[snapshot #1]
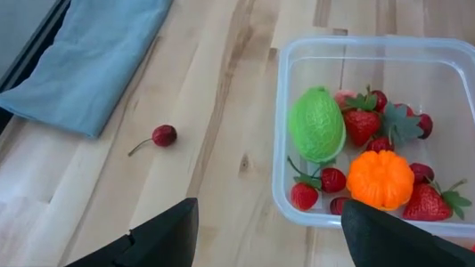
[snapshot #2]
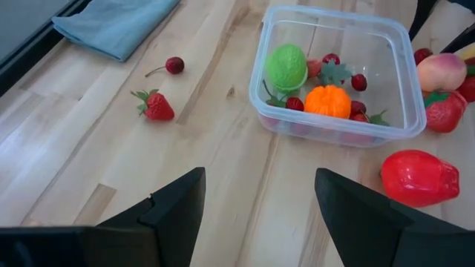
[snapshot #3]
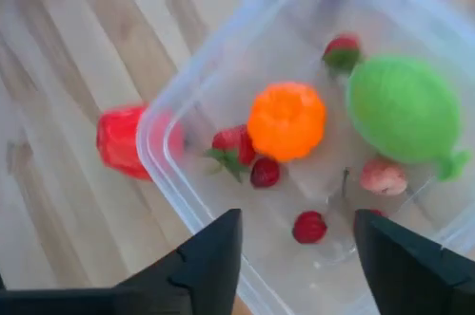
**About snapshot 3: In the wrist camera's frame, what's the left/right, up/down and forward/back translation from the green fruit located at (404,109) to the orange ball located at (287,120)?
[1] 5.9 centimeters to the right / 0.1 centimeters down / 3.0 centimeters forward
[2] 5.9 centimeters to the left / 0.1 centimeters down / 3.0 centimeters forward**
2

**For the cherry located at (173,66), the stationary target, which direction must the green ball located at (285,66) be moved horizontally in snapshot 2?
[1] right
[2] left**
2

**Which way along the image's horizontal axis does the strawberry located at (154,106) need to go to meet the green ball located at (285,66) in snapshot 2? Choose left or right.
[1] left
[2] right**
2

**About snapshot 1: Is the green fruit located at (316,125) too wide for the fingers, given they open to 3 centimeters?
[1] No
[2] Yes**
2

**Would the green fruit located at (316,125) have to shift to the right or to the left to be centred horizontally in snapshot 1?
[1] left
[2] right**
1

